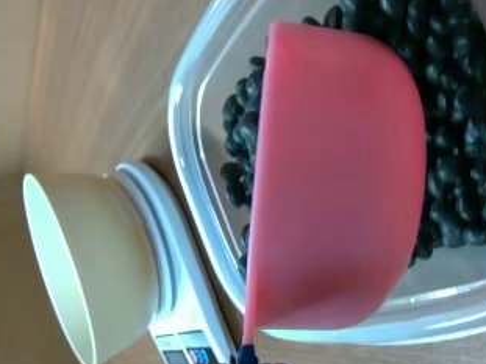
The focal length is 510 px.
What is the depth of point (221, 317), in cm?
40.0
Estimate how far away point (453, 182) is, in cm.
15.6
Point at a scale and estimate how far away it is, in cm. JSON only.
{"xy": [189, 335], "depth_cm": 42.6}
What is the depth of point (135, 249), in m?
0.38
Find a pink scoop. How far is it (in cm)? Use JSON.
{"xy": [339, 167], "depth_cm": 9.1}
